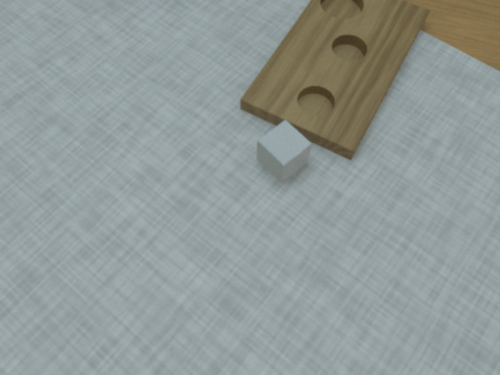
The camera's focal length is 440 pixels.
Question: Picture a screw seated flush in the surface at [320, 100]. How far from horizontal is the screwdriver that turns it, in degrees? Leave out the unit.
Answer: 89

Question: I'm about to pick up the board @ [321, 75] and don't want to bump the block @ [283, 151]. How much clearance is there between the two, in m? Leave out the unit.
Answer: 0.01

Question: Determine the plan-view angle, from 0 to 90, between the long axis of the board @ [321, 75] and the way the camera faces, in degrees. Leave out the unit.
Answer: 28

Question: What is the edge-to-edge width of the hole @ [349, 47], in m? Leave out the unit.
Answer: 0.03

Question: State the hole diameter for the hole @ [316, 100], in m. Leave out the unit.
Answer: 0.03

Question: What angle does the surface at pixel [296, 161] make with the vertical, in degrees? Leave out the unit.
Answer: 1

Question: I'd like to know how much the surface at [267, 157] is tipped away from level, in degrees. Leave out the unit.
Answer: 90

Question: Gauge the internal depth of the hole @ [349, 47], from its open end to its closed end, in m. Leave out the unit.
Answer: 0.01

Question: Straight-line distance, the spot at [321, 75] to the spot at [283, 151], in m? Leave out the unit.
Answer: 0.09

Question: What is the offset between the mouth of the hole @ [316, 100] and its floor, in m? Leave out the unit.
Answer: 0.01

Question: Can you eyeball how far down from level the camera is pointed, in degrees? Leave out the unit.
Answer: 63

